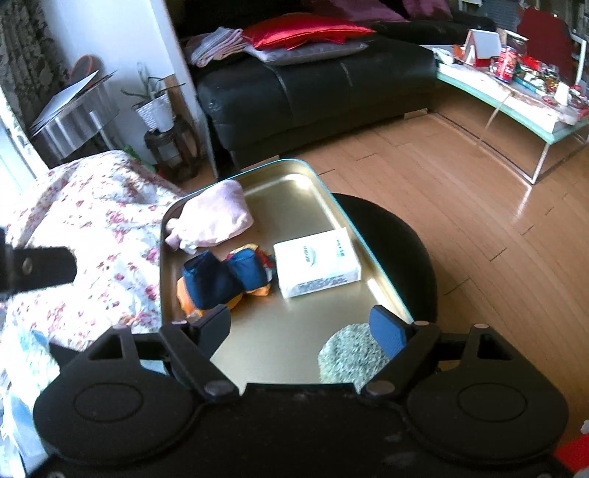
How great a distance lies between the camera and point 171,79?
85.7cm

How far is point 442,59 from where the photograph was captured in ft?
2.92

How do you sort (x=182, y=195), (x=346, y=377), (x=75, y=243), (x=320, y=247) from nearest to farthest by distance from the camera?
1. (x=346, y=377)
2. (x=320, y=247)
3. (x=75, y=243)
4. (x=182, y=195)

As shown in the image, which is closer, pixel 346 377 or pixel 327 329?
pixel 346 377

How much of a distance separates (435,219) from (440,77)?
28.39 inches

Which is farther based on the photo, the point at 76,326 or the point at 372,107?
the point at 372,107

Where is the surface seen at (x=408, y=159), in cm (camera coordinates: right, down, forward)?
(38.9, -30.0, 90.9)

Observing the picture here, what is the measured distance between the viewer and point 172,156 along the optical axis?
102.1cm

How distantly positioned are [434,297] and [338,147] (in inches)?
32.08

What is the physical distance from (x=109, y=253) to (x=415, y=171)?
897 millimetres

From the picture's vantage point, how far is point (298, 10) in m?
1.44

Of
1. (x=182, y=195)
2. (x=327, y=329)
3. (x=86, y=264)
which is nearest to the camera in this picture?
(x=327, y=329)

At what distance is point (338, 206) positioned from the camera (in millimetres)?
273

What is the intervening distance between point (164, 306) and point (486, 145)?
3.944ft

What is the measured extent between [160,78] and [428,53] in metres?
1.10

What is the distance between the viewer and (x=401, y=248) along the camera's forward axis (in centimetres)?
35.4

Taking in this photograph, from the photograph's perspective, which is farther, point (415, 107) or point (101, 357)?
point (415, 107)

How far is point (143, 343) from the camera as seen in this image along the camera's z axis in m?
0.08

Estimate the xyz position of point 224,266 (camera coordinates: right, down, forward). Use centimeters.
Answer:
(-6.7, 2.1, 23.5)

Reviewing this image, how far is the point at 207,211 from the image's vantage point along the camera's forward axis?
0.28 metres

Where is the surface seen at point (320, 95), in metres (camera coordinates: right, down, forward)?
(0.069, -0.493, 0.825)

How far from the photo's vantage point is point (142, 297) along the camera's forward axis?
0.891 feet

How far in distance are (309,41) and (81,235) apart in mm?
826
